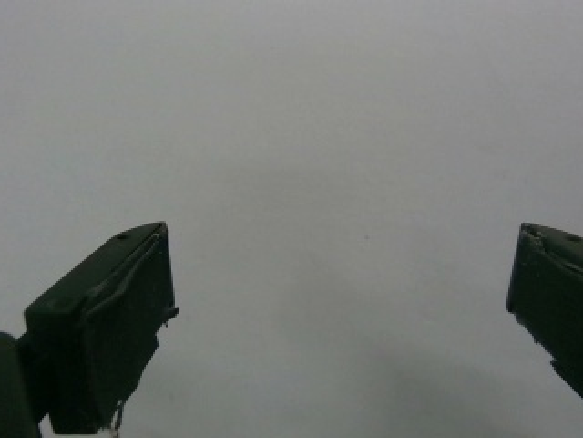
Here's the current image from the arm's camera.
The point at (474, 92) is at a depth of 0.211 metres.
Between the point at (325, 42) and the point at (569, 210), the one lying at greater depth is the point at (325, 42).
When the point at (547, 294) and the point at (215, 157) are compared by camera distance, the farther is the point at (215, 157).
The picture puts the point at (398, 146) at a depth of 0.188 metres.
Looking through the camera, the point at (336, 212) is about 0.166 metres away.
In the real scene, the point at (398, 146) and the point at (325, 42) are separated by 0.092 metres, point to point.
